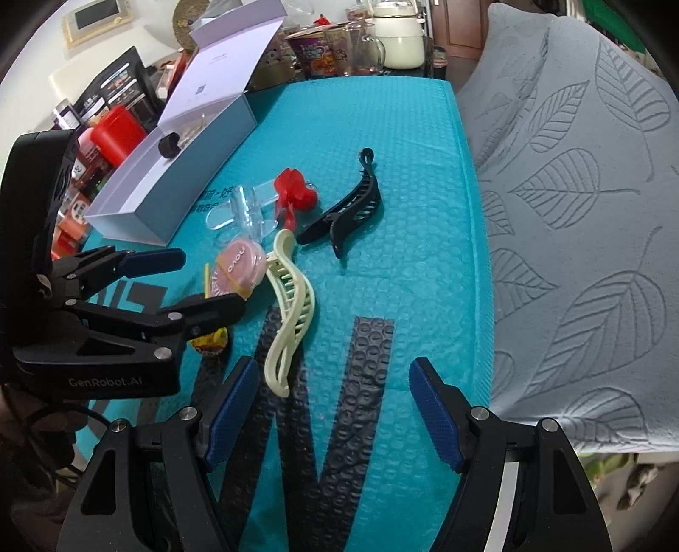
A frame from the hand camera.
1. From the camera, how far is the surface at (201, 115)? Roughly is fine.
31 cm
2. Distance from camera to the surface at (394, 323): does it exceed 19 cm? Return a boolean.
false
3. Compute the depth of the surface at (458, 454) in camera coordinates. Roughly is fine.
6 cm
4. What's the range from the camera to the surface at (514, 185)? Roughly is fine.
25 cm
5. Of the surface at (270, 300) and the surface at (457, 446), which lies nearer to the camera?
the surface at (457, 446)
